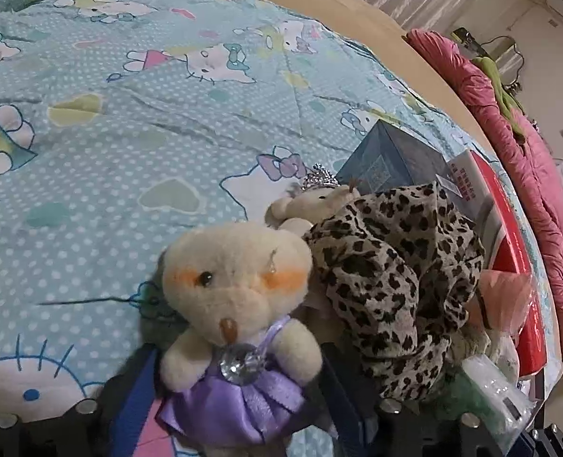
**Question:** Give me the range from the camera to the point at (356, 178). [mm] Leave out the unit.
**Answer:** 207

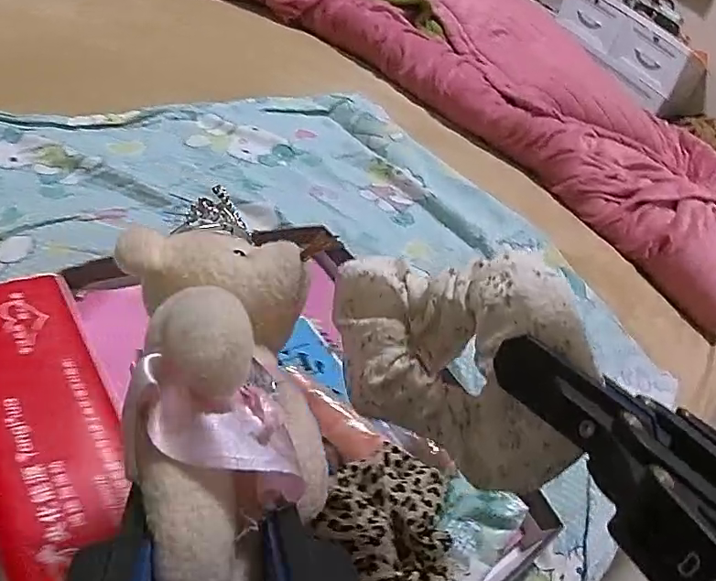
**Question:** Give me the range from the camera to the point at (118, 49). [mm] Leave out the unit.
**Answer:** 692

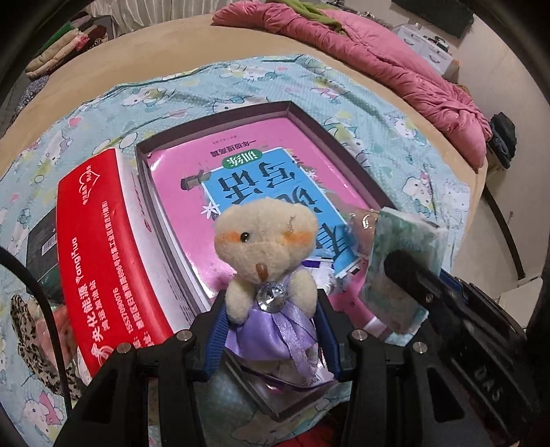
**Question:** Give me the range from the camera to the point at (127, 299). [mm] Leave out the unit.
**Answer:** 89

